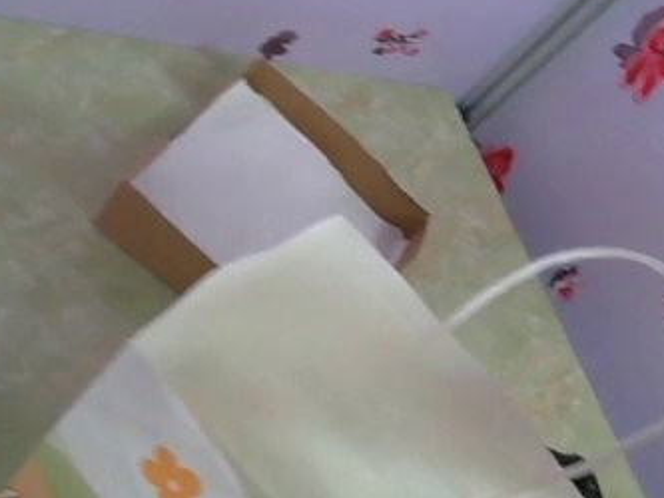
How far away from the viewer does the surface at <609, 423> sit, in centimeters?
79cm
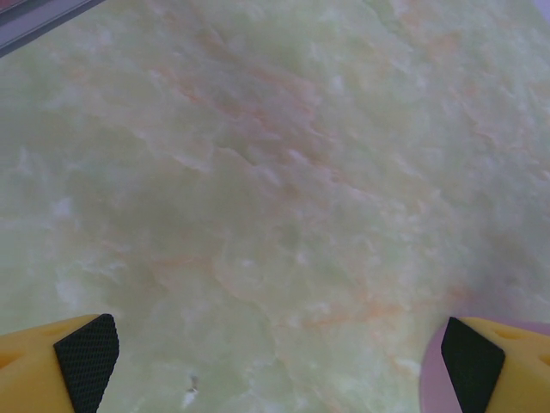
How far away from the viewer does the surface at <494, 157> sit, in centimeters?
30cm
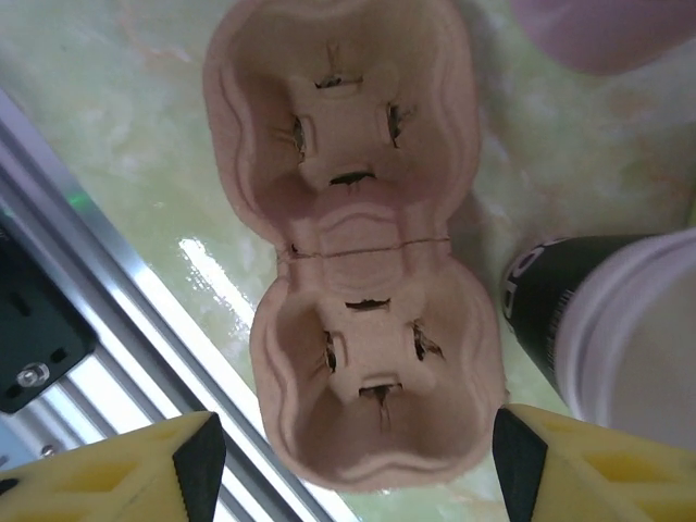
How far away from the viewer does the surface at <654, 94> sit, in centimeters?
22cm
